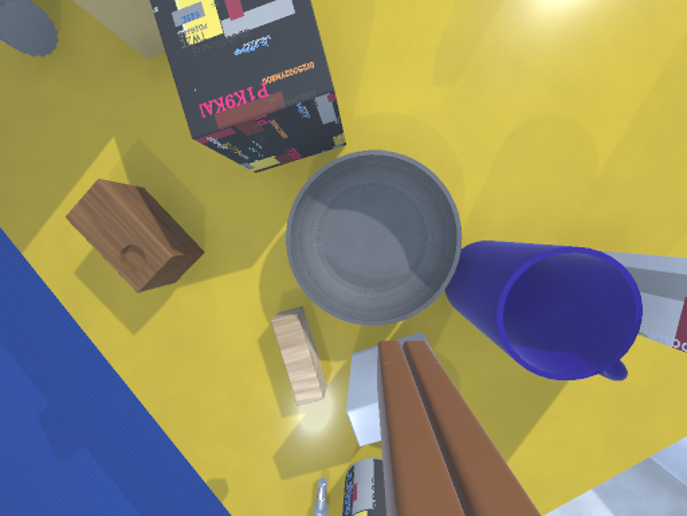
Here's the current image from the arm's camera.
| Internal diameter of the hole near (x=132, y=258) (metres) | 0.020 |
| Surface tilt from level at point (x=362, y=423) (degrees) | 0 |
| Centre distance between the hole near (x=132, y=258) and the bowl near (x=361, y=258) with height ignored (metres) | 0.178 |
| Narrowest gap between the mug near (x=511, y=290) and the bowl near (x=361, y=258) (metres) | 0.006 |
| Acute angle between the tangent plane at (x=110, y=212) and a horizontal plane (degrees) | 0 |
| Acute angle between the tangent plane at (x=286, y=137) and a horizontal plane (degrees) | 90 |
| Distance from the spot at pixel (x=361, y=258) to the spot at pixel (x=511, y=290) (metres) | 0.125 |
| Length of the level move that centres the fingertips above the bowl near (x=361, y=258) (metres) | 0.034 |
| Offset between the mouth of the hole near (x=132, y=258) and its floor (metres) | 0.005 |
